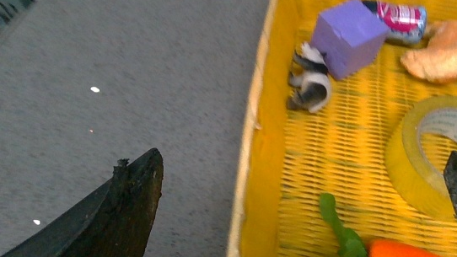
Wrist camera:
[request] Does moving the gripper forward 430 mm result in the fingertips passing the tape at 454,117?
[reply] Yes
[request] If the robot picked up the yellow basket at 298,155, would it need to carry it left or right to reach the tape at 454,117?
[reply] Right
